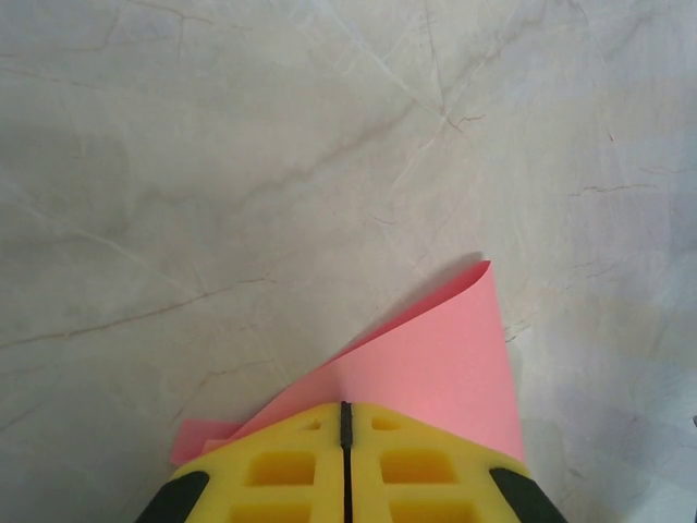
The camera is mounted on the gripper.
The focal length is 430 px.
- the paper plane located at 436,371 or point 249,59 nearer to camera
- Point 249,59
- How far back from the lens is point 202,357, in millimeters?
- Approx. 74 mm
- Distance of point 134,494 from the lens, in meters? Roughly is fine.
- Approx. 0.07 m
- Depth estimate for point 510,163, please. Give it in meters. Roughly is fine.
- Approx. 0.12 m
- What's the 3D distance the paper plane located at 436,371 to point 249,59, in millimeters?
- Approx. 84 mm
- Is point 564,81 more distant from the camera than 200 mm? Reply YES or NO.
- NO
